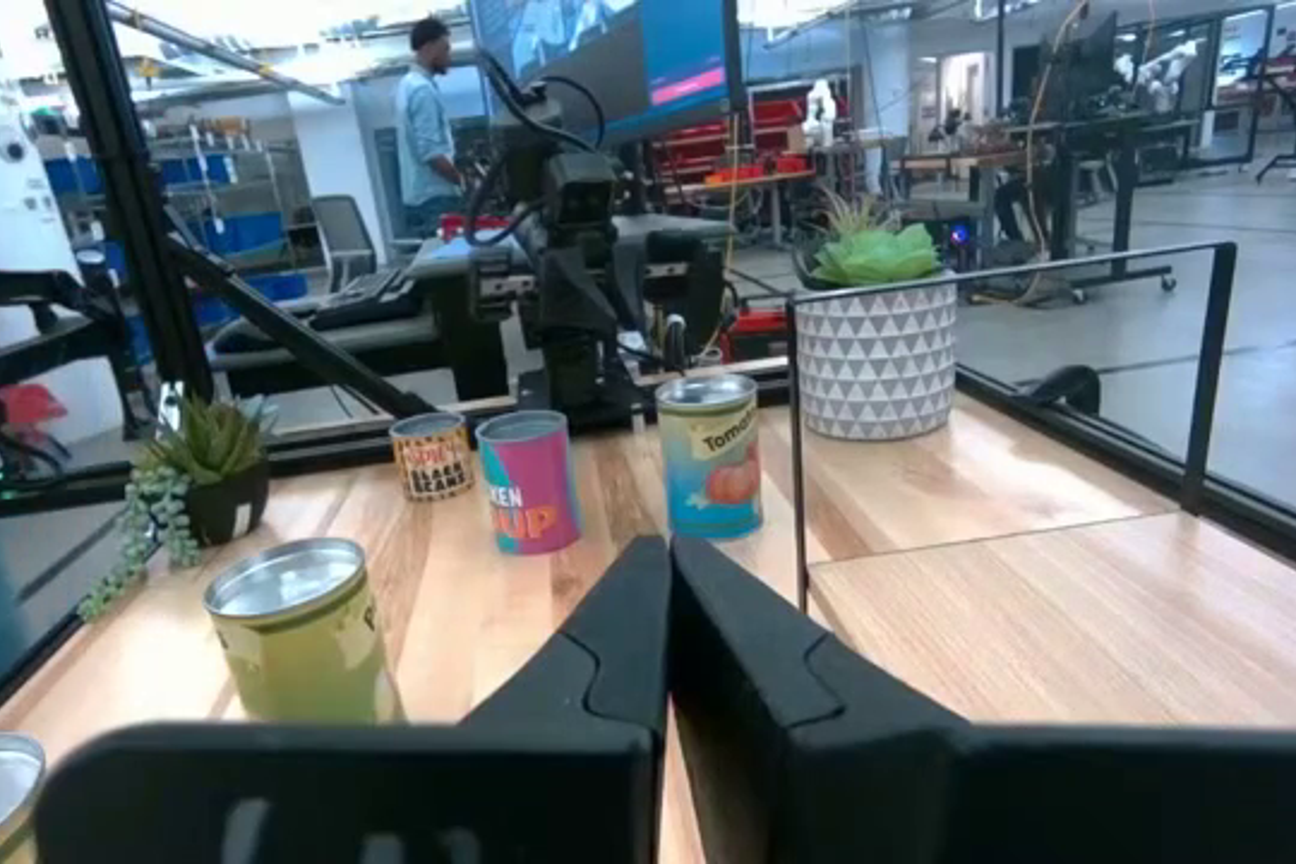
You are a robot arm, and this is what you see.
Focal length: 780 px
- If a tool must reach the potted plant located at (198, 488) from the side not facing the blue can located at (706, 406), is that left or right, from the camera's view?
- Left.
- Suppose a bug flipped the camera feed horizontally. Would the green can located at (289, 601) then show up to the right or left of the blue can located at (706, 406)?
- Right.
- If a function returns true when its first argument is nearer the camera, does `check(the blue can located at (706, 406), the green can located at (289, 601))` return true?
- No.
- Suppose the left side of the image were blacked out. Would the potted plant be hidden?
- Yes.
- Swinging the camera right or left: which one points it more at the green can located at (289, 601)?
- Left.
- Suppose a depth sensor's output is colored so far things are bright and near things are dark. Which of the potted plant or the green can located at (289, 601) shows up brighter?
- The potted plant.
